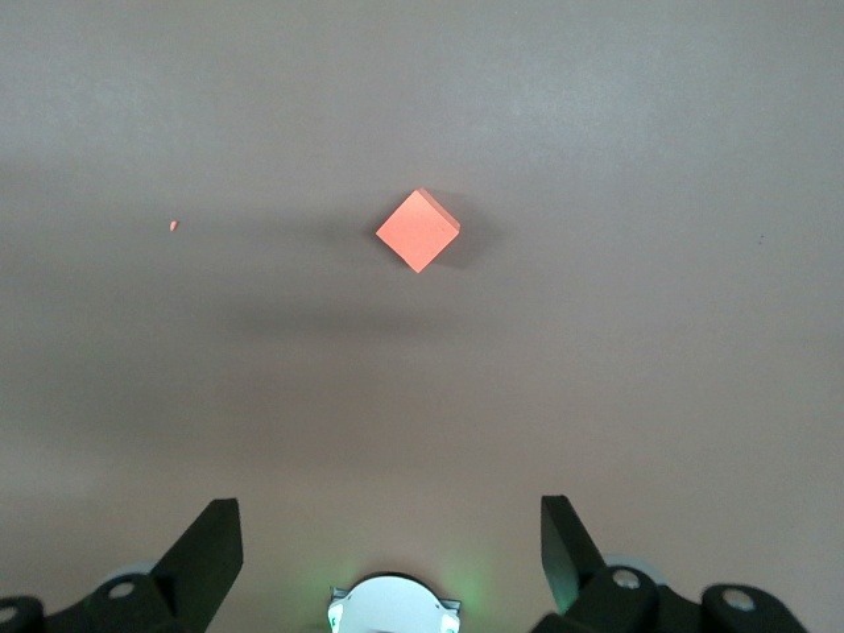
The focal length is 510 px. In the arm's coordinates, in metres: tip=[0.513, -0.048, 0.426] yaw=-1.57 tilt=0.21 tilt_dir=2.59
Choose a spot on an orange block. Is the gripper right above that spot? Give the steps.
Orange block: at (420, 227)
Where the gripper would land: (453, 259)
Gap right in the picture ≈ -0.030 m
Gap up in the picture ≈ 0.045 m
Picture right, in the arm's axes = (cos(yaw), sin(yaw)) = (cos(-1.57), sin(-1.57)) = (0.001, -1.000)
Picture up, in the arm's axes = (-sin(yaw), cos(yaw)) = (1.000, 0.001)
Move = gap right * picture right + gap up * picture up = -0.030 * (0.001, -1.000) + 0.045 * (1.000, 0.001) = (0.045, 0.030) m
Target = tip + move = (0.513, -0.048) + (0.045, 0.030) = (0.558, -0.018) m
Length of the move = sqrt(0.045^2 + 0.030^2) = 0.054 m
Lined up (within 0.02 m)? 0.054 >= 0.02, so no
